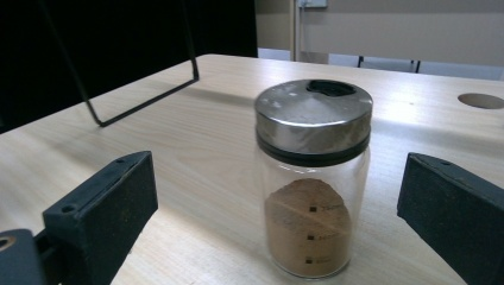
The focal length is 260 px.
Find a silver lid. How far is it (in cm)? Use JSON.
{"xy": [312, 112], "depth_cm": 11.0}
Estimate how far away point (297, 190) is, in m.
0.121
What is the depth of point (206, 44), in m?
1.202
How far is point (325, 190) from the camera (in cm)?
11.7
